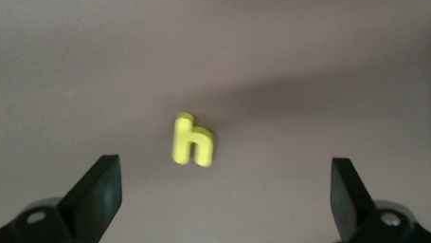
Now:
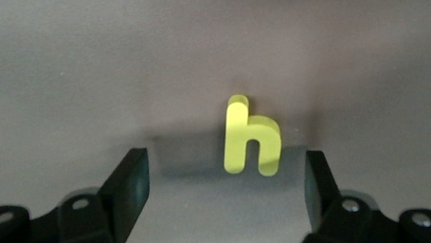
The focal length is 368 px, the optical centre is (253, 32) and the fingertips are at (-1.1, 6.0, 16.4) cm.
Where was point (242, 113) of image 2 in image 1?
[187, 124]
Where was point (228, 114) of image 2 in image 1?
[176, 124]
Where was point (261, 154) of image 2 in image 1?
[200, 152]
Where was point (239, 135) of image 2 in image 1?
[184, 139]
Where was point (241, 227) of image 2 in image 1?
[182, 206]
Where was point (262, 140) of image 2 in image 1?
[200, 143]
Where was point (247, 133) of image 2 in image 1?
[190, 138]
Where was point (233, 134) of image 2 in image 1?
[180, 138]
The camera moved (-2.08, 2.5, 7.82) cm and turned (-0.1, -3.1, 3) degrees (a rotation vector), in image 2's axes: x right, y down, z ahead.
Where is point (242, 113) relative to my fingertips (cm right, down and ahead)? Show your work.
Same point in image 1: (187, 124)
Lens distortion: small
Without the rotation = (187, 124) rotated by (0.1, 3.1, -3) degrees = (212, 125)
Shift in x = 212 - 242 = -30 px
Pixels from centre = 212 - 253 = -41 px
Depth = (focal length × move right - pixels from centre × move ahead) / shift = (368 × (-2.08) - (-41) × 7.82) / (-30) = (-765.44 - (-320.62)) / (-30) = -444.82 / (-30) = 14.8 cm
Right of the camera = (x - centre x) × depth / focal length = (242 - 253) × 14.8 / 368 = -0.4 cm
Down from the camera = (y - centre y) × depth / focal length = (113 - 32) × 14.8 / 368 = 3.3 cm
Offset = (right, down, depth) - fingertips = (-0.4, 3.3, 14.8) - (-1.1, 6.0, 16.4) = (0.7, -2.7, -1.6) cm
Between the fingers? no
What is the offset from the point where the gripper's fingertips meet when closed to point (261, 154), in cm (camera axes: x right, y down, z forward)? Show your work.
Same point in image 1: (200, 152)
Lens distortion: small
Without the rotation = (200, 152) rotated by (0.1, 3.1, -3) degrees = (226, 153)
Shift in x = 226 - 261 = -35 px
Pixels from centre = 226 - 253 = -27 px
Depth = (focal length × move right - pixels from centre × move ahead) / shift = (368 × (-2.08) - (-27) × 7.82) / (-35) = (-765.44 - (-211.14)) / (-35) = -554.3 / (-35) = 15.8 cm
Right of the camera = (x - centre x) × depth / focal length = (261 - 253) × 15.8 / 368 = 0.3 cm
Down from the camera = (y - centre y) × depth / focal length = (154 - 32) × 15.8 / 368 = 5.2 cm
Offset = (right, down, depth) - fingertips = (0.3, 5.2, 15.8) - (-1.1, 6.0, 16.4) = (1.4, -0.8, -0.6) cm
Between the fingers? yes
